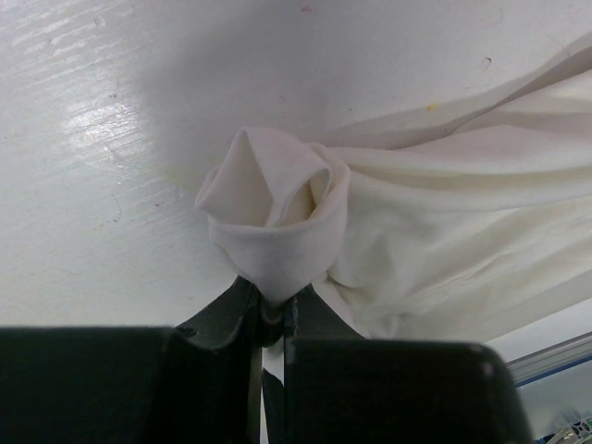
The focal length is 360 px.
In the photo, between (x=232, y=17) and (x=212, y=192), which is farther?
(x=212, y=192)

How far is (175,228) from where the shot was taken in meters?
0.13

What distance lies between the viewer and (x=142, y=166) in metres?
0.11

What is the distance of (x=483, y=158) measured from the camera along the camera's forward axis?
12.8cm

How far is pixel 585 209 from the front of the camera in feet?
0.58

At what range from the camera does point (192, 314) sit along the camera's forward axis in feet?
0.57

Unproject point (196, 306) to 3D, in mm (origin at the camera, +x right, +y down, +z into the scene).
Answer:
(-47, 39, 171)

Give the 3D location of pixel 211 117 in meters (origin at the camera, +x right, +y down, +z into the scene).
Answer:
(-0.025, -0.032, 0.108)

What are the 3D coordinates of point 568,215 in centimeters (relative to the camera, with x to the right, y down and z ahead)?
(13.4, -0.5, 17.6)

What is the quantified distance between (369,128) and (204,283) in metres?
0.10

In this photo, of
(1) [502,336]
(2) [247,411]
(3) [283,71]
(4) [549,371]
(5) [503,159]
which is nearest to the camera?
(2) [247,411]

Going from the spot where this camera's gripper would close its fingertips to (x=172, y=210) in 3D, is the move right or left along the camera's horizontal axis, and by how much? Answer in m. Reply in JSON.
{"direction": "left", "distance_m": 0.037}

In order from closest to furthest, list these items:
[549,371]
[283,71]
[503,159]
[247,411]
1. [247,411]
2. [283,71]
3. [503,159]
4. [549,371]

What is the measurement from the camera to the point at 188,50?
94 millimetres

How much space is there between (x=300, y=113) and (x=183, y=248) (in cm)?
7.0

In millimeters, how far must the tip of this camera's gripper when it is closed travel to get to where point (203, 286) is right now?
38

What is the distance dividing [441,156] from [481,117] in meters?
0.02

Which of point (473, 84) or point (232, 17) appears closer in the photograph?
point (232, 17)

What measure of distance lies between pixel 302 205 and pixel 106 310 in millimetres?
106

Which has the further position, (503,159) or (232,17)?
(503,159)

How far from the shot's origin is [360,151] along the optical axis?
0.12 metres

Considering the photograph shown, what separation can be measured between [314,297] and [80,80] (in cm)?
8.4

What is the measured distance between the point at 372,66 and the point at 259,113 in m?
0.04

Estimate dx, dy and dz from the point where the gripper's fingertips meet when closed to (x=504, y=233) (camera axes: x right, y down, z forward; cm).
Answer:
(10.9, -1.3, 2.6)

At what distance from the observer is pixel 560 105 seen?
0.425ft

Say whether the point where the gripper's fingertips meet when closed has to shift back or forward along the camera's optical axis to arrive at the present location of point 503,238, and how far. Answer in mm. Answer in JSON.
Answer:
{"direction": "forward", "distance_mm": 28}

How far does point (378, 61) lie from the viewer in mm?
108
